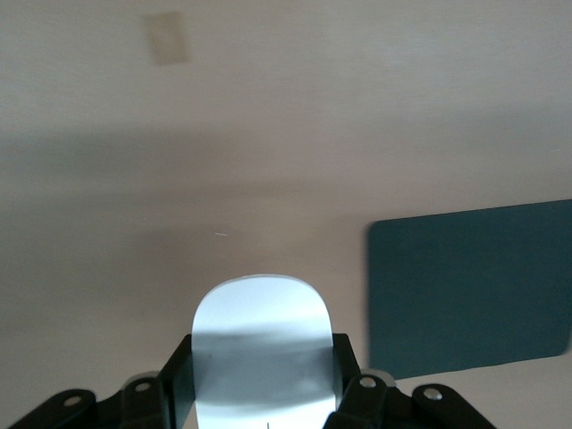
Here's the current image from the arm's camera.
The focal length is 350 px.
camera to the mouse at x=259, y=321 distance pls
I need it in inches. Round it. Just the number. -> 6
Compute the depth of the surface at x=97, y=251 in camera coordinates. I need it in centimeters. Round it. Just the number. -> 26
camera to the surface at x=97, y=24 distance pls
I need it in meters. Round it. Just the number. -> 0.21
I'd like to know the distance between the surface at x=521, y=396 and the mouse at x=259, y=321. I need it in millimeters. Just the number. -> 354
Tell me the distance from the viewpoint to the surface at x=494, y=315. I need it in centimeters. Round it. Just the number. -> 31
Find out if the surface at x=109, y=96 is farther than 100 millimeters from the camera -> yes
